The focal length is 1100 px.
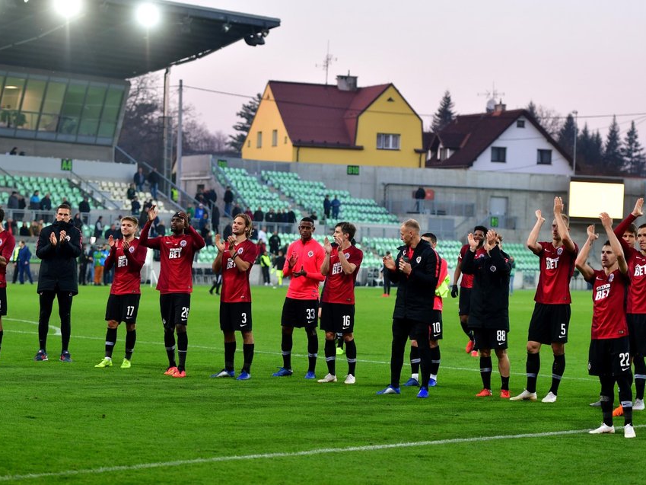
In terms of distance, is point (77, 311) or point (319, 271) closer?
point (319, 271)

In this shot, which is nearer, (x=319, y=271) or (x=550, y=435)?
(x=550, y=435)

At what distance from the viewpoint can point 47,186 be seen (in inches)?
1942

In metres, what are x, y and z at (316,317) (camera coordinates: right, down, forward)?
(-0.09, 0.97, 14.27)

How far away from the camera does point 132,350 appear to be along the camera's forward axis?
1493 centimetres

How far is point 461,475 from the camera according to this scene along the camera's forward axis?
27.0ft

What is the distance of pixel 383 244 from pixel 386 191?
9.18m

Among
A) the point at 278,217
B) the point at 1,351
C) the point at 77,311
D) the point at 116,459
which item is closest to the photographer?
the point at 116,459

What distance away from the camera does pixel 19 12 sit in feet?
142

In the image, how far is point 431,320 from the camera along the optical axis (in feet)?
41.9

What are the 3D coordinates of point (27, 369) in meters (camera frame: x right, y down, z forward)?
(-3.85, 1.66, 14.20)

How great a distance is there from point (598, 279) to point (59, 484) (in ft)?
19.3

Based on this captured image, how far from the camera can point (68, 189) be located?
4972 centimetres

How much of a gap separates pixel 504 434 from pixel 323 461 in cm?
233

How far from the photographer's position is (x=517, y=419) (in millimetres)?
11194

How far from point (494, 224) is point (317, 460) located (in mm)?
54363

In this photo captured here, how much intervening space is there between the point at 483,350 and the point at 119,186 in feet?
137

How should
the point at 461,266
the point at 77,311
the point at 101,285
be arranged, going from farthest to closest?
the point at 101,285
the point at 77,311
the point at 461,266

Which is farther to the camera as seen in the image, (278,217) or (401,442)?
(278,217)

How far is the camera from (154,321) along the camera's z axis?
24069 millimetres

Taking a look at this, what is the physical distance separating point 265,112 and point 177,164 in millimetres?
23389

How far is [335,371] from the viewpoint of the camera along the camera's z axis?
14571 mm

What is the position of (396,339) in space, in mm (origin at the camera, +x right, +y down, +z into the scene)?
(867, 1136, 12901)
